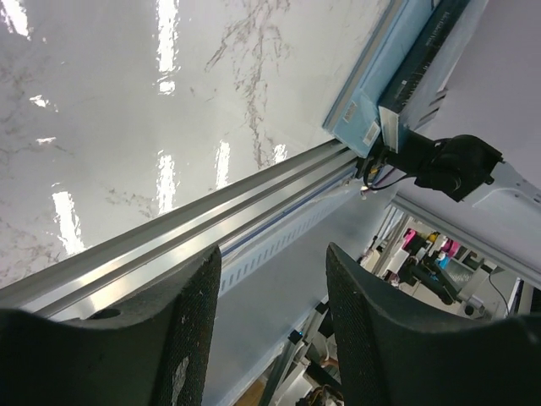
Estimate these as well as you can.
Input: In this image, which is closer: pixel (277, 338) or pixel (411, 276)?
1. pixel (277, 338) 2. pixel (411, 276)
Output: 1
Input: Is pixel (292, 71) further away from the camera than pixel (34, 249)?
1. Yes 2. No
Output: 1
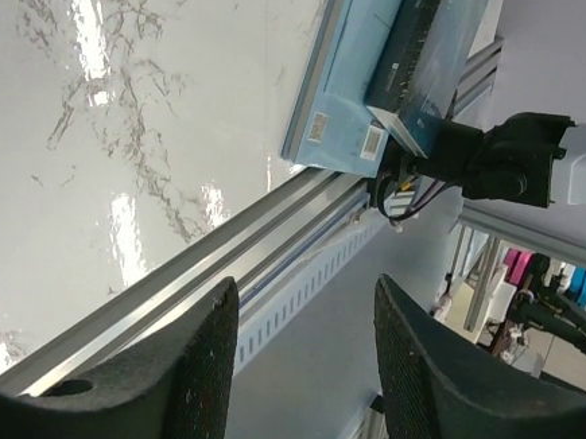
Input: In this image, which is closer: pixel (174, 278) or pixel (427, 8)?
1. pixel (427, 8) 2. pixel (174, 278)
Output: 2
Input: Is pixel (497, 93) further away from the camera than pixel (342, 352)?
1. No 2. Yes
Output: 2
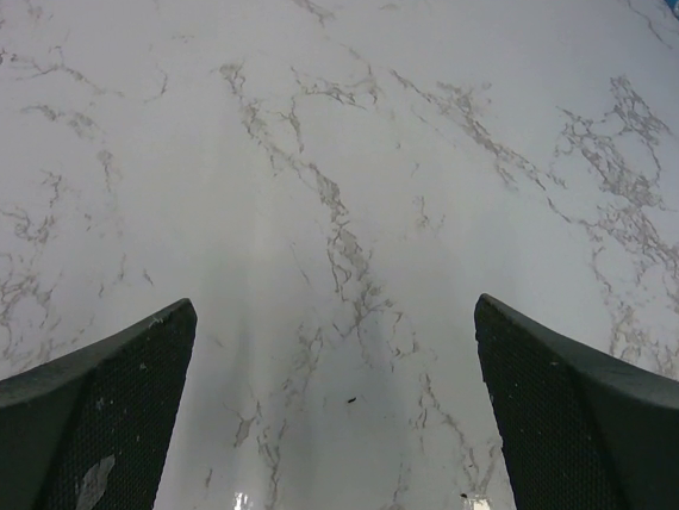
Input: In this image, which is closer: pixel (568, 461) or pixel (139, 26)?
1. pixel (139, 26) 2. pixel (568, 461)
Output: 2
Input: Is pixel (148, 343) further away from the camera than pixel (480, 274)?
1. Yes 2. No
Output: 2
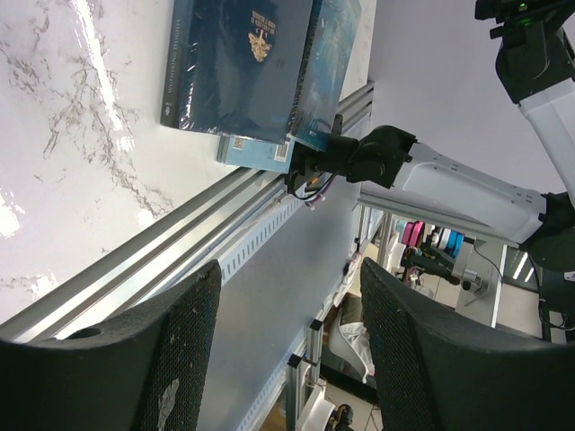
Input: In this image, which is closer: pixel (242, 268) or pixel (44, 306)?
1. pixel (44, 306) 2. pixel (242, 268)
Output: 1
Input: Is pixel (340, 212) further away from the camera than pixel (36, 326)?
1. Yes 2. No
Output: 1
